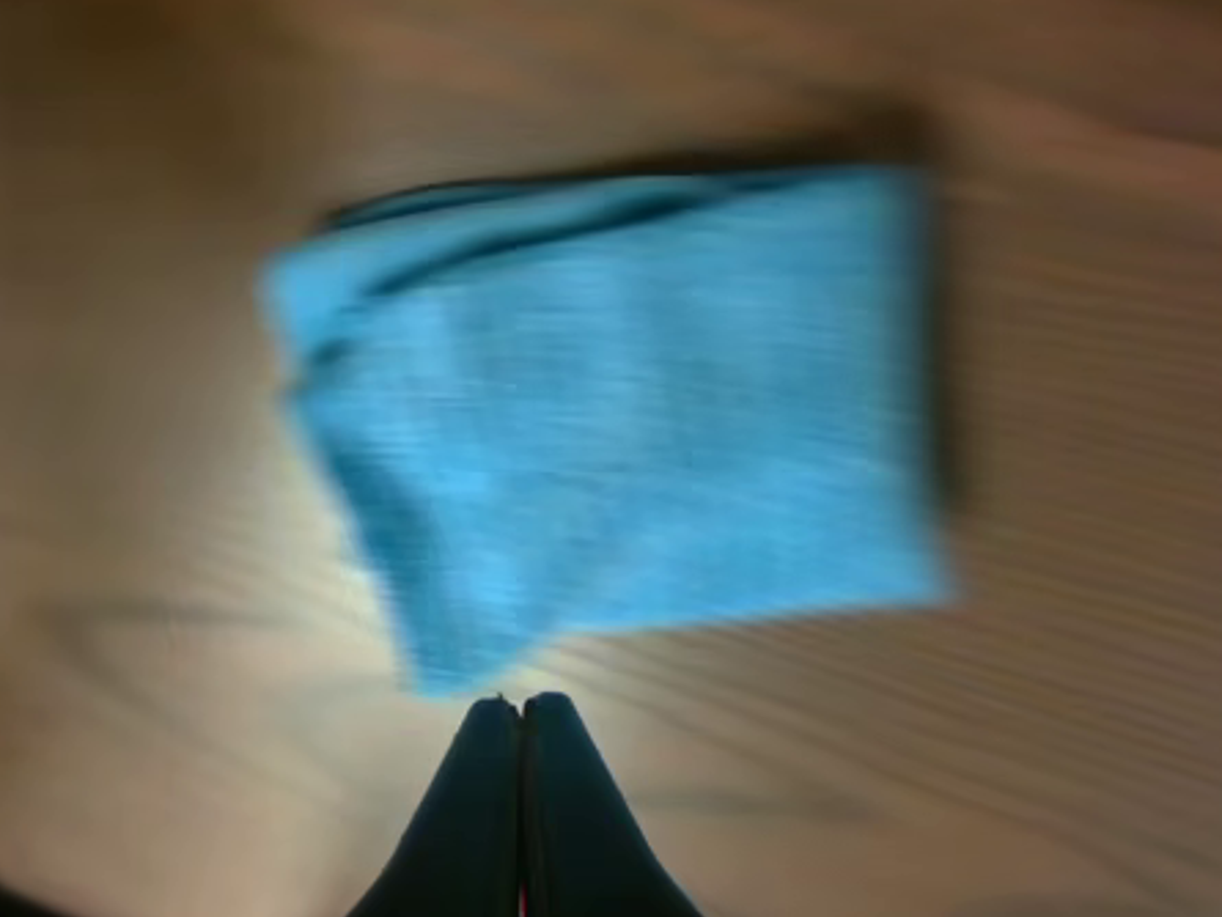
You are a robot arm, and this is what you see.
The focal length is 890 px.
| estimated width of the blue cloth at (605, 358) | 165 millimetres. |
